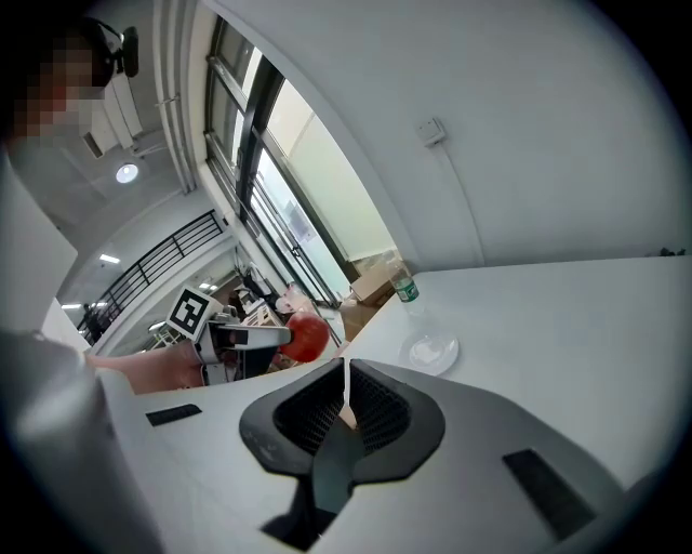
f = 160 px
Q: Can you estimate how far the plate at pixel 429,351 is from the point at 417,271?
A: 49.7 cm
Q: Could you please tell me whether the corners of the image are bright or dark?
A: The corners are dark, as the wide-angle lens leaves black areas around the edges of the view.
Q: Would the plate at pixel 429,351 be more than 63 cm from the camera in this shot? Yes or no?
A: No
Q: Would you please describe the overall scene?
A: A wide-angle view shows a white table against a pale wall, with a dark gripper in the foreground. Someone's arm reaches in from the left with another gripper holding a round red object. Large windows, cardboard boxes and a railing can be seen in the background.
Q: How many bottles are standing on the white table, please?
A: There is one bottle on the table.
